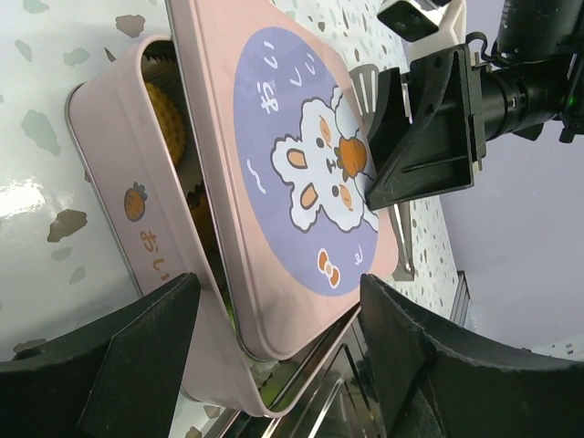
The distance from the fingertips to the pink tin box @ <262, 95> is 9.1 cm.
